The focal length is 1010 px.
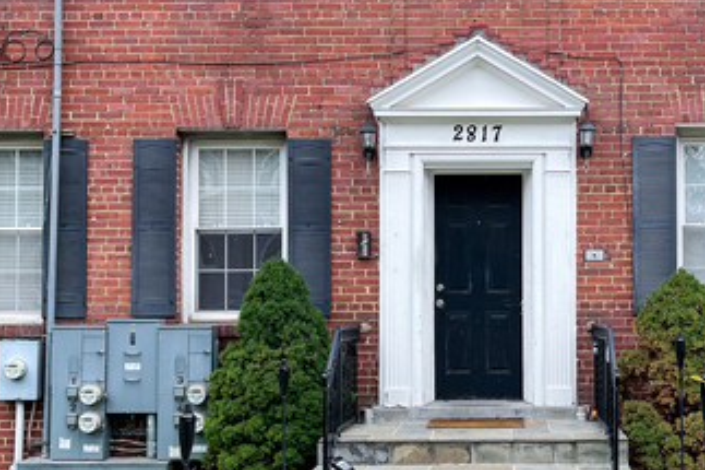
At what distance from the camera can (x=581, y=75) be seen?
29.5ft

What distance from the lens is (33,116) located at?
31.1 ft

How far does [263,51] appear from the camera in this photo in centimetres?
936

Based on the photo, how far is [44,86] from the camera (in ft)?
31.3

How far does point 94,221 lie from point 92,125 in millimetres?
865

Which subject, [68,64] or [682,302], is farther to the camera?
[68,64]

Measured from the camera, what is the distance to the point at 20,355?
29.9ft

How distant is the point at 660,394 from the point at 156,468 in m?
4.20

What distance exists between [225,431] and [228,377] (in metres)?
0.44

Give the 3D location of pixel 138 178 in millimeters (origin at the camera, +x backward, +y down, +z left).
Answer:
(-9369, -500, 1895)

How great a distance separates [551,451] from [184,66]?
4754mm

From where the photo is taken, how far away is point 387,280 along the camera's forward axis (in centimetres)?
900

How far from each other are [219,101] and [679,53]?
4.17 m

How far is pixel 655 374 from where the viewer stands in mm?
7866

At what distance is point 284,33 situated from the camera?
9354mm

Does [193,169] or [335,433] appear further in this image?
[193,169]

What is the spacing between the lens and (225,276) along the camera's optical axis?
31.1ft

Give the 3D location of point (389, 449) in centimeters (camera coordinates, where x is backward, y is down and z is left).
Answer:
(-770, 165, -29)

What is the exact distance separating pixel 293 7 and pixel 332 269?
7.88 feet

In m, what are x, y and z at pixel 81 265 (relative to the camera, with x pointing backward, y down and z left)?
(-9.37, 0.28, 2.40)

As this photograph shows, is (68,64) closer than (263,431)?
No
